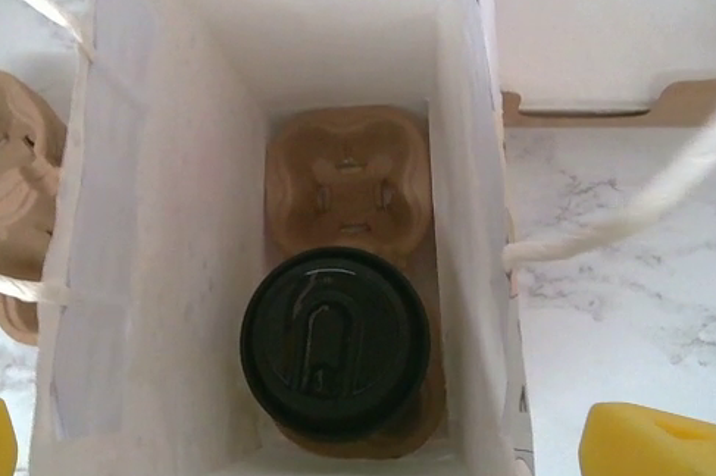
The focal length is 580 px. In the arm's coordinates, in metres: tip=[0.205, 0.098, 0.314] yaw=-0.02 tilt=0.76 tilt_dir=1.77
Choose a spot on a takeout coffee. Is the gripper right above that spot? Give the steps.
Takeout coffee: pixel (334, 344)
Going straight down, the gripper lands at: (374, 404)
Error right in the picture ≈ -0.016 m
Error up in the picture ≈ 0.025 m
Picture right, in the arm's axes = (cos(yaw), sin(yaw)) = (cos(-0.02), sin(-0.02)) = (1.000, -0.020)
Picture up, in the arm's axes = (-sin(yaw), cos(yaw)) = (0.020, 1.000)
Move = error right × picture right + error up × picture up = -0.016 × (1.000, -0.020) + 0.025 × (0.020, 1.000) = (-0.015, 0.025) m
Goal = tip + move = (0.205, 0.098) + (-0.015, 0.025) = (0.190, 0.123) m
Distance to move = √((-0.015)² + 0.025²) = 0.029 m
Lined up (within 0.02 m)? 0.029 ≥ 0.02, so no
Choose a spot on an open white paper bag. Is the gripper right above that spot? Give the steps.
Open white paper bag: pixel (169, 291)
Going straight down, the gripper lands at: (374, 404)
Error right in the picture ≈ -0.075 m
Error up in the picture ≈ 0.042 m
Picture right, in the arm's axes = (cos(yaw), sin(yaw)) = (cos(-0.02), sin(-0.02)) = (1.000, -0.020)
Picture up, in the arm's axes = (-sin(yaw), cos(yaw)) = (0.020, 1.000)
Move = error right × picture right + error up × picture up = -0.075 × (1.000, -0.020) + 0.042 × (0.020, 1.000) = (-0.074, 0.044) m
Goal = tip + move = (0.205, 0.098) + (-0.074, 0.044) = (0.131, 0.142) m
Distance to move = √((-0.074)² + 0.044²) = 0.086 m
Lined up (within 0.02 m)? 0.086 ≥ 0.02, so no
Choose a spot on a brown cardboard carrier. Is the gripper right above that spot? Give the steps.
Brown cardboard carrier: pixel (349, 179)
Going straight down, the gripper lands at: (374, 404)
Error right in the picture ≈ -0.022 m
Error up in the picture ≈ 0.147 m
Picture right, in the arm's axes = (cos(yaw), sin(yaw)) = (cos(-0.02), sin(-0.02)) = (1.000, -0.020)
Picture up, in the arm's axes = (-sin(yaw), cos(yaw)) = (0.020, 1.000)
Move = error right × picture right + error up × picture up = -0.022 × (1.000, -0.020) + 0.147 × (0.020, 1.000) = (-0.019, 0.147) m
Goal = tip + move = (0.205, 0.098) + (-0.019, 0.147) = (0.186, 0.245) m
Distance to move = √((-0.019)² + 0.147²) = 0.148 m
Lined up (within 0.02 m)? 0.148 ≥ 0.02, so no
